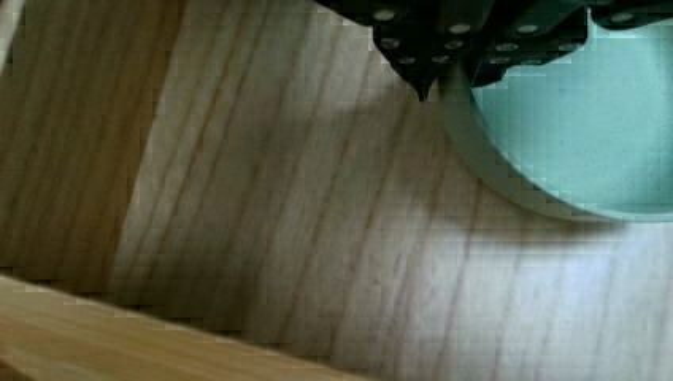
Query: So how far away from us is the surface at [94, 105] in this picture?
Result: approx. 193 millimeters
Query: Looking at this photo, what's the depth of the surface at [656, 115]?
Result: approx. 196 millimeters
Query: How far from the camera would you say the surface at [359, 272] is?
Result: approx. 209 millimeters
Query: What's the range from the camera to the surface at [261, 269]?
Result: approx. 214 millimeters
Query: distance the surface at [353, 189] and the surface at [359, 272]
Result: approx. 36 millimeters
